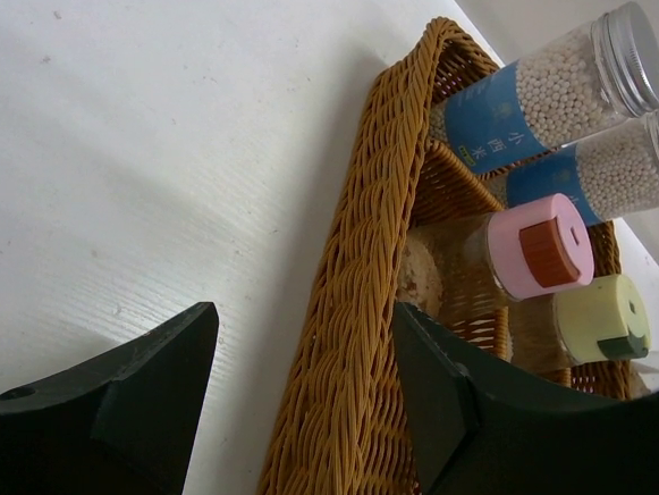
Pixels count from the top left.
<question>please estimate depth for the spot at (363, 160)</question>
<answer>The depth is 28 cm.</answer>
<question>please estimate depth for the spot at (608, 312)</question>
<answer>The depth is 24 cm.</answer>
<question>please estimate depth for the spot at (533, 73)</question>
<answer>The depth is 26 cm.</answer>
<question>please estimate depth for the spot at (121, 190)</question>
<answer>The depth is 20 cm.</answer>
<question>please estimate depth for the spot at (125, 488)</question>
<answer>The depth is 8 cm.</answer>
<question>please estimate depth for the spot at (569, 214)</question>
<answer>The depth is 22 cm.</answer>
